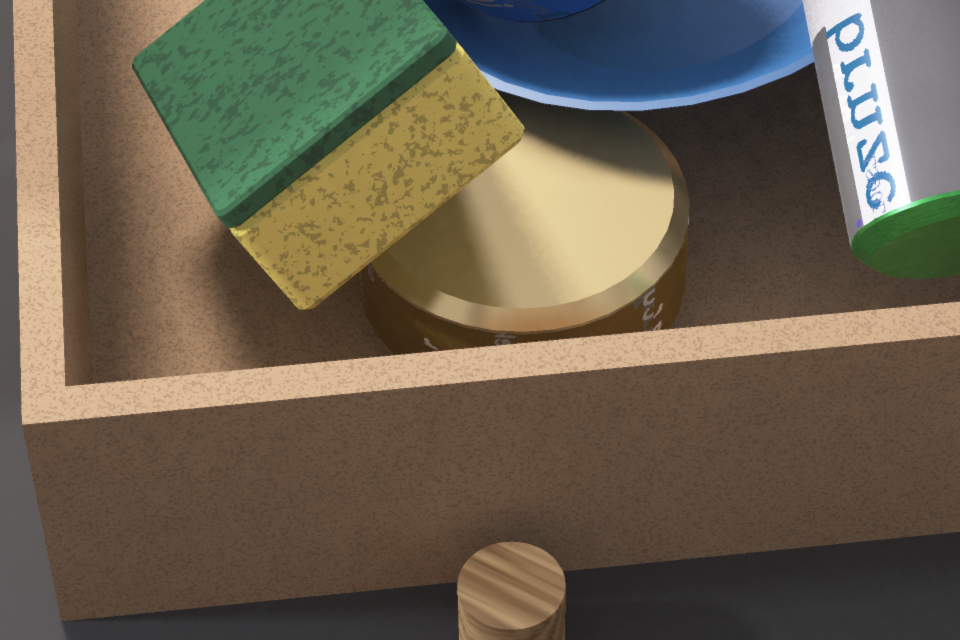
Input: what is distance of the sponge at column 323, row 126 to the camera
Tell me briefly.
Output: Roughly 71.1cm.
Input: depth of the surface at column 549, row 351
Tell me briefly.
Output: Estimated at 69.2cm.
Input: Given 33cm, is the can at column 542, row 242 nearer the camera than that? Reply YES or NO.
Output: NO.
